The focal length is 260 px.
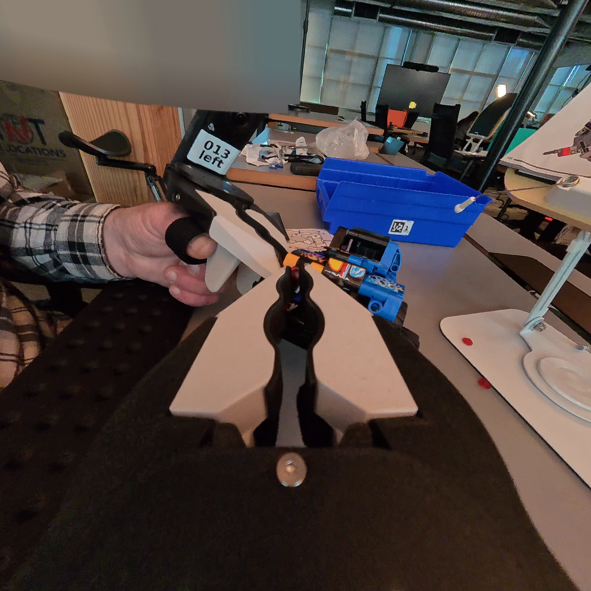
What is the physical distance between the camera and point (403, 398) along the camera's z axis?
0.067 m

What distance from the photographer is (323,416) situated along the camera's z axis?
7.7 centimetres

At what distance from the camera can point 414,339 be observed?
15.8 centimetres

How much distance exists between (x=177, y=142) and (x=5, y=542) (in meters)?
0.764

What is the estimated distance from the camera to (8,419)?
0.167 m

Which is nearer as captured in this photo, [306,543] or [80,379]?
[306,543]

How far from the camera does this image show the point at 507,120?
32.41 inches

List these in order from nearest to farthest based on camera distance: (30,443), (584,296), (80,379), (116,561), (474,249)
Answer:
(116,561)
(30,443)
(80,379)
(584,296)
(474,249)

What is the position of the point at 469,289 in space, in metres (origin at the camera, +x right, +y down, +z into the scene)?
(0.274, -0.010, 0.404)

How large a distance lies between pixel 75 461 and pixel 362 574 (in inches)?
7.61

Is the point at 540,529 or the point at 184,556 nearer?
the point at 184,556

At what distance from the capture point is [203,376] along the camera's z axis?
7.2 cm

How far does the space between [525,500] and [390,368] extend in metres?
0.214

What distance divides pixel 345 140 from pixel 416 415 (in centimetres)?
91.2

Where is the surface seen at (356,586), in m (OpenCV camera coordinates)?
(0.009, 0.042, 0.037)

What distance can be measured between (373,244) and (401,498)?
0.174 meters

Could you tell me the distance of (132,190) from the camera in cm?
62.0

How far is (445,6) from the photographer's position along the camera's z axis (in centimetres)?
468.9

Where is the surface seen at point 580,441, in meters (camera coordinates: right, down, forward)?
(0.244, 0.125, 0.220)

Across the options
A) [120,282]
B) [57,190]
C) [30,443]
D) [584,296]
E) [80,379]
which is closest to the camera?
[30,443]

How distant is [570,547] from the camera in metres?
0.166

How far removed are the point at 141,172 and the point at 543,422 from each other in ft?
2.618
